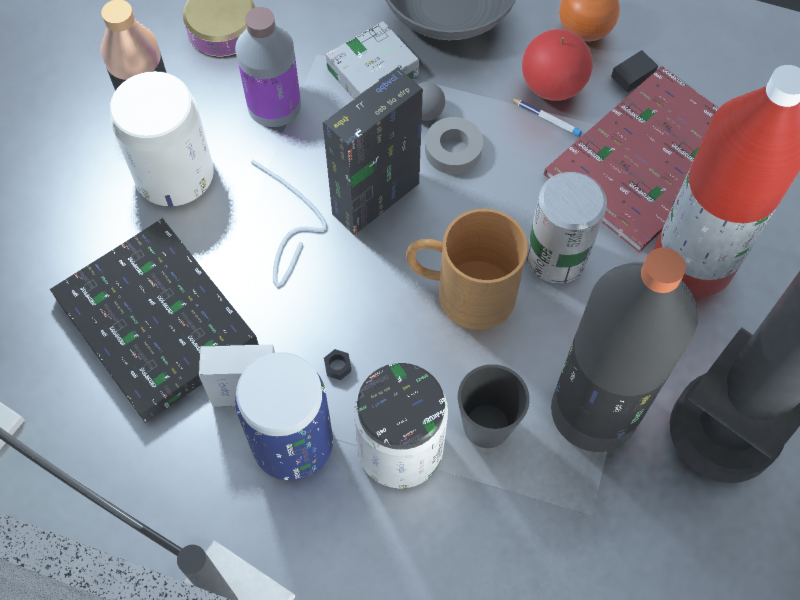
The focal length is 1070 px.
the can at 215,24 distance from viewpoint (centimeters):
124.1
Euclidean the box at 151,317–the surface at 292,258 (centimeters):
16.0
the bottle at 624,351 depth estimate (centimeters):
84.4
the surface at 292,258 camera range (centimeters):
114.1
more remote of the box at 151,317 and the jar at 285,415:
box
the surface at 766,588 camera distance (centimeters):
99.7
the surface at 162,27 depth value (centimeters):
128.3
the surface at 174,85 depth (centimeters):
108.2
